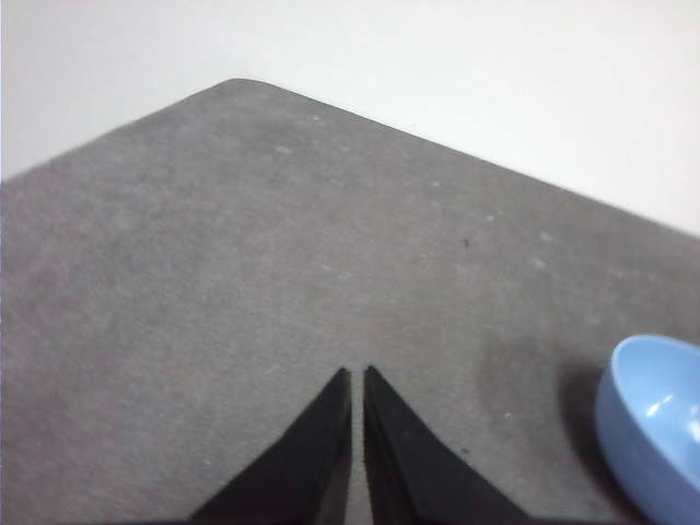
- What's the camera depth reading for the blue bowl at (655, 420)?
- Approximately 31.4 cm.
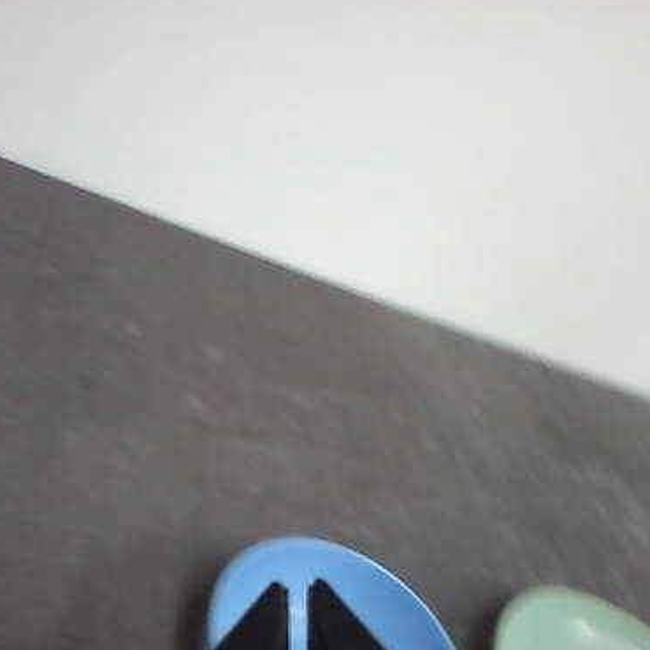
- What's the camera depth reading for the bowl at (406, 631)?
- Approximately 42.1 cm.
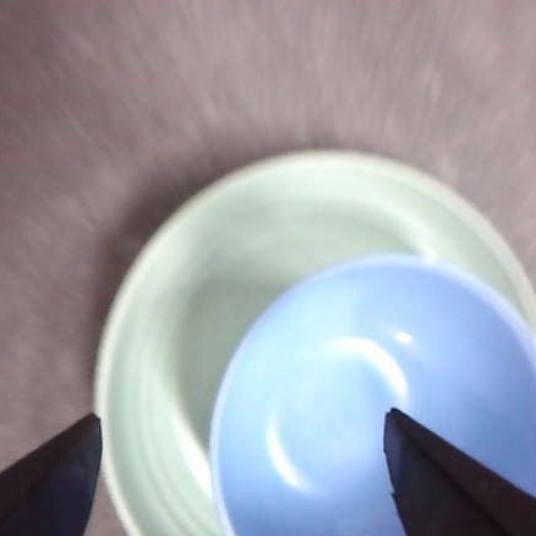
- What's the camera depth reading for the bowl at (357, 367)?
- Approximately 25.4 cm.
